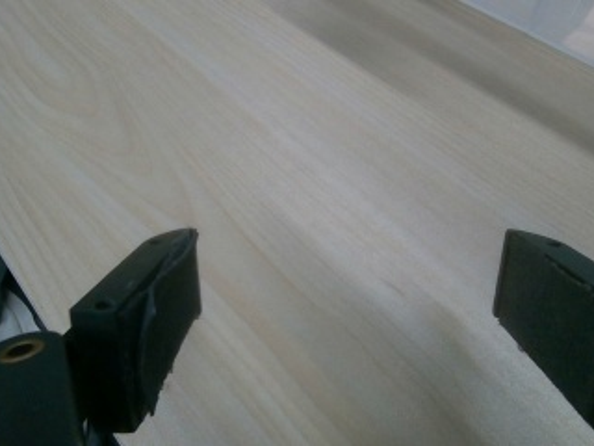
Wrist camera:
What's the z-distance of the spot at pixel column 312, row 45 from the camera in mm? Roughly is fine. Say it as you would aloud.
One hundred eighty millimetres

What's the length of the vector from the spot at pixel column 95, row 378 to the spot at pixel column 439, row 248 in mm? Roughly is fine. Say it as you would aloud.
One hundred seven millimetres

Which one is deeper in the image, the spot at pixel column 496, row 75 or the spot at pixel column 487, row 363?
The spot at pixel column 496, row 75

